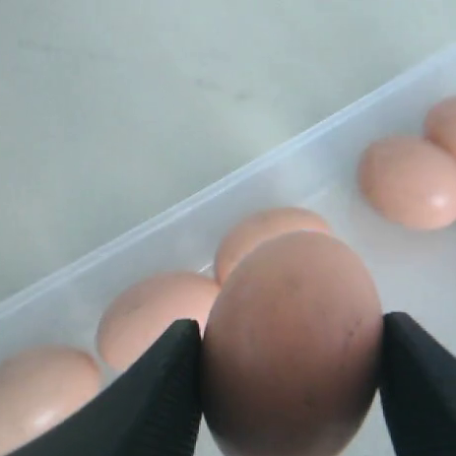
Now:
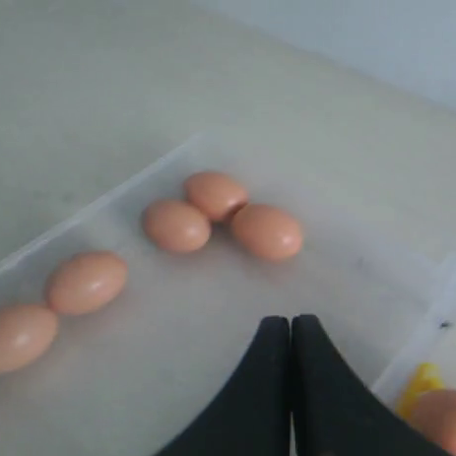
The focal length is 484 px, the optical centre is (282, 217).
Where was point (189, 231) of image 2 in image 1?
[436, 198]
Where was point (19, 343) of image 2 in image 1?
hidden
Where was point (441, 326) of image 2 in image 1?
out of view
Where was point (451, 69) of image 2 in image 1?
out of view
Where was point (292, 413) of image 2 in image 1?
on the gripper
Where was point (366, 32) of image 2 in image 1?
out of view
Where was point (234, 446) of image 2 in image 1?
on the gripper
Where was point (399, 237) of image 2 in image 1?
out of view
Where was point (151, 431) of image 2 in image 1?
out of view
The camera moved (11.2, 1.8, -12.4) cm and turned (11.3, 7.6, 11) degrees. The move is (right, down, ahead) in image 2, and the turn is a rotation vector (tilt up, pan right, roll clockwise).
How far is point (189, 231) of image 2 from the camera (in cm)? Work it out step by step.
Match in image 1: (436, 198)
Lens distortion: small
Without the rotation = (436, 198) rotated by (-11.3, -7.6, -11) degrees = (372, 270)
Parallax in x = 372 - 189 = 183 px
Pixels from centre = 372 - 282 = 90 px
Depth = (focal length * move right - pixels from centre * move ahead) / parallax = (484 * 11.2 - 90 * (-12.4)) / 183 = (5420.8 - (-1116)) / 183 = 6536.8 / 183 = 35.7 cm
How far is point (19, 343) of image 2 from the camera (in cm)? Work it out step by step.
Match in image 1: hidden, so can't triangulate
Depth ≈ 30.1 cm
